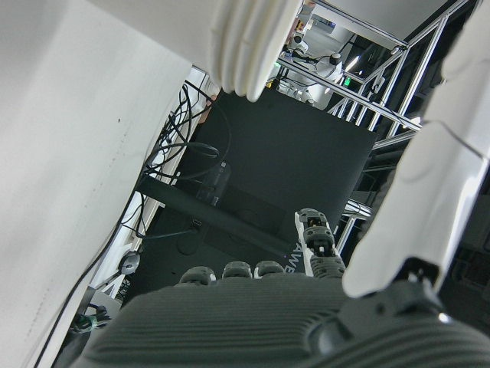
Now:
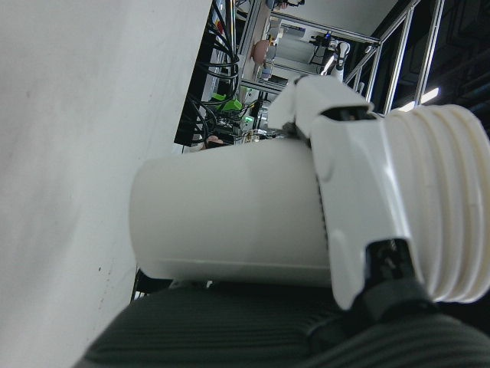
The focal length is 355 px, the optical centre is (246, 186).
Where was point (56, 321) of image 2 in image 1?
[77, 136]
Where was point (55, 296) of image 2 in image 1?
[82, 107]
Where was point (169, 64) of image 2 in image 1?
out of view
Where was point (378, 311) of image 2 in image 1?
on the gripper
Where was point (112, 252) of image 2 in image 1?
[132, 113]
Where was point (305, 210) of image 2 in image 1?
out of view
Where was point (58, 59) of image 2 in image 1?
out of view
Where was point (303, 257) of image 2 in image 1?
out of view
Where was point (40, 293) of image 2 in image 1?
[72, 89]
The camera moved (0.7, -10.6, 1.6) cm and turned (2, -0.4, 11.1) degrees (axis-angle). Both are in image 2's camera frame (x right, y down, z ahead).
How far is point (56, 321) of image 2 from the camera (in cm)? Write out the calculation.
In image 1: (77, 136)
Lens distortion: small
With the camera's turn undone = (77, 136) rotated by (-2, 0.4, -11.1) degrees = (75, 182)
Disparity in y = 182 - 321 = -139 px
Pixels from centre = 182 - 186 = -4 px
Depth = (focal length * move down - pixels from centre * move ahead) / disparity = (355 * (-10.6) - (-4) * 1.6) / (-139) = (-3763 - (-6.4)) / (-139) = -3756.6 / (-139) = 27.0 cm
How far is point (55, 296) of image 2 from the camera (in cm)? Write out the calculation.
In image 1: (82, 107)
Lens distortion: small
With the camera's turn undone = (82, 107) rotated by (-2, 0.4, -11.1) degrees = (75, 152)
Disparity in y = 152 - 296 = -144 px
Pixels from centre = 152 - 186 = -34 px
Depth = (focal length * move down - pixels from centre * move ahead) / disparity = (355 * (-10.6) - (-34) * 1.6) / (-144) = (-3763 - (-54.4)) / (-144) = -3708.6 / (-144) = 25.8 cm
